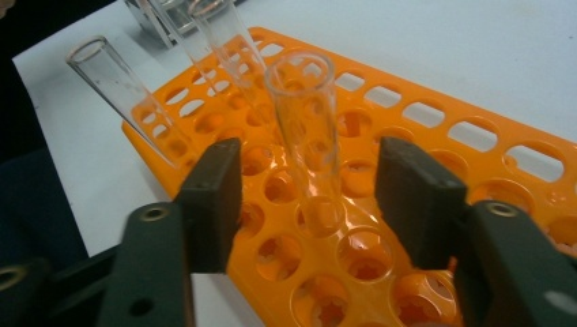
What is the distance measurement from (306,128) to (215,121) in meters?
0.113

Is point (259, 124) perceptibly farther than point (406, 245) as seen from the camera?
Yes

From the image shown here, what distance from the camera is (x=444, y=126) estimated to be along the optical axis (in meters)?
0.127

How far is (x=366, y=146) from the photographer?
5.15 inches

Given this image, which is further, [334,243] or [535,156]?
[535,156]

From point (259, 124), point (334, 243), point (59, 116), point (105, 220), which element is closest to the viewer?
point (334, 243)

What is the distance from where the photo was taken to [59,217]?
1.026 feet

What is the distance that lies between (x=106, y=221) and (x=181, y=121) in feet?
0.323

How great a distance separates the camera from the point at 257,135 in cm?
15.2

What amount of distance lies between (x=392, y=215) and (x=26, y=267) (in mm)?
87

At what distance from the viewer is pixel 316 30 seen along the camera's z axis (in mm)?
292

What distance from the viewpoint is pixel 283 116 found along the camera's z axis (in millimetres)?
68

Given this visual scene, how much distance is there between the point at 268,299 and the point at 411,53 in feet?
0.711

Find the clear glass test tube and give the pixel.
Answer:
(309, 128)

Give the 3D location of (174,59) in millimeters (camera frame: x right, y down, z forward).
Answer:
(-126, -116, 328)

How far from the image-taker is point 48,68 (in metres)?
0.404

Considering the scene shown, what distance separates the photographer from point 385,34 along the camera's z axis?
0.851 ft

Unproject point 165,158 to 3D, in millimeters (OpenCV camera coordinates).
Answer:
(-62, -2, 149)
